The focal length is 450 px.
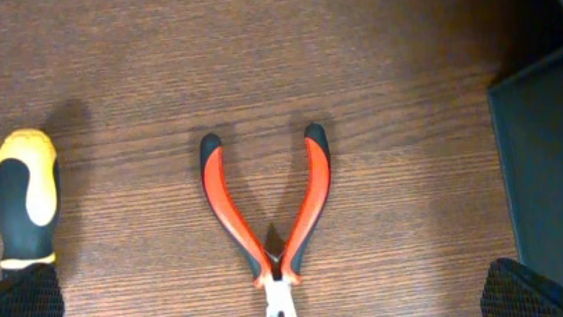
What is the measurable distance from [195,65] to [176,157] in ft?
0.17

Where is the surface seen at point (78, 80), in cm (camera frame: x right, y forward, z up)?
(-11.4, 24.6, 4.3)

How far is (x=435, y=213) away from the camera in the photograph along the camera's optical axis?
0.25 m

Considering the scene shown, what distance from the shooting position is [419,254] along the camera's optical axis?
0.810 feet

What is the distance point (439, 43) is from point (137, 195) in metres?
0.19

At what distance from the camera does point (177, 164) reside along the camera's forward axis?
24.5 centimetres

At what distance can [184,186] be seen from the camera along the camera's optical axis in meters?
0.24

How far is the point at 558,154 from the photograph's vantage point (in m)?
0.20

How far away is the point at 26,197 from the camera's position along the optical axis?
211mm

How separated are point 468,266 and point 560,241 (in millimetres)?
50

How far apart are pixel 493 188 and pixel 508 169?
14 mm

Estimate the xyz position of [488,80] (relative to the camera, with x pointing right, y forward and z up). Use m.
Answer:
(0.119, 0.257, 0.045)

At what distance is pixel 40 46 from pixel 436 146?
0.23 meters

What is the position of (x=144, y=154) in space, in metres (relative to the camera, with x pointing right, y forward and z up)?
(-0.075, 0.245, 0.003)

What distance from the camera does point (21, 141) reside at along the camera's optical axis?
8.40 inches

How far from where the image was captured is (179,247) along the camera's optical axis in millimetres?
241

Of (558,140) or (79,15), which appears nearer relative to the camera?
(558,140)

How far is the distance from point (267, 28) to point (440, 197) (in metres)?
0.14

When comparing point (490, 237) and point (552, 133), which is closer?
point (552, 133)

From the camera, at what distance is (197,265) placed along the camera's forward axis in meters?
0.24

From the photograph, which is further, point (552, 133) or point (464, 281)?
point (464, 281)
